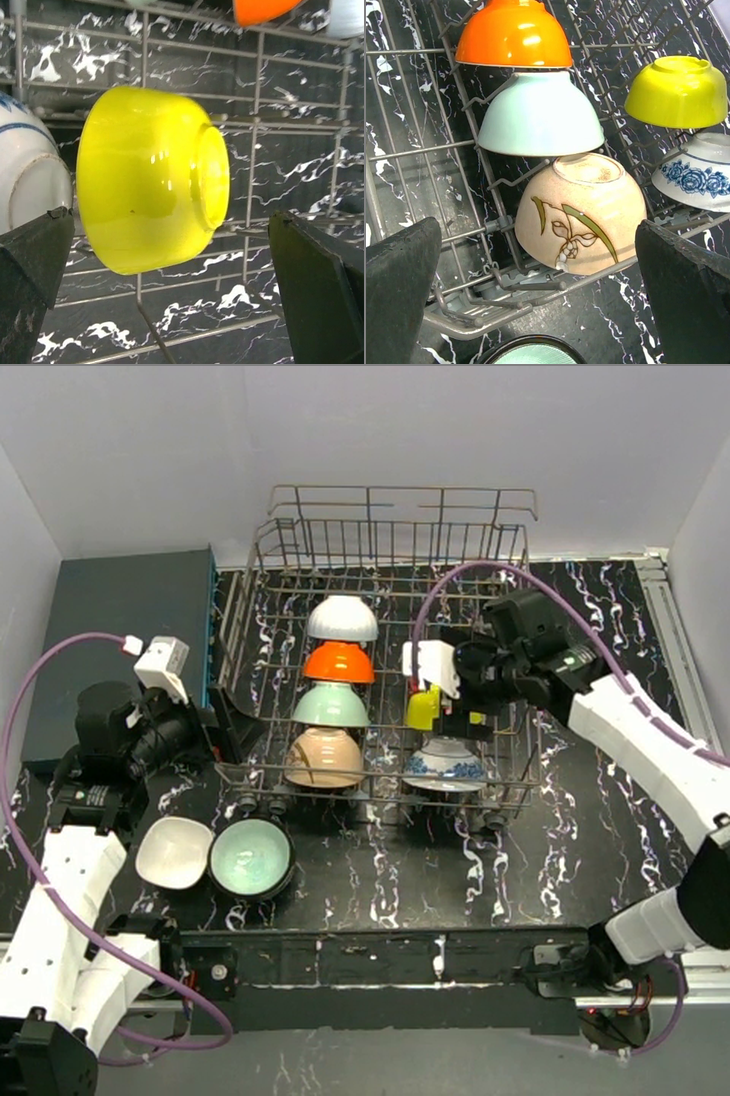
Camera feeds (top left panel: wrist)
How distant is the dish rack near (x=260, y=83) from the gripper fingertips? 0.253 meters
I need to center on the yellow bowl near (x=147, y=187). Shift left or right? left
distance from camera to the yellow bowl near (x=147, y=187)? 0.167 meters
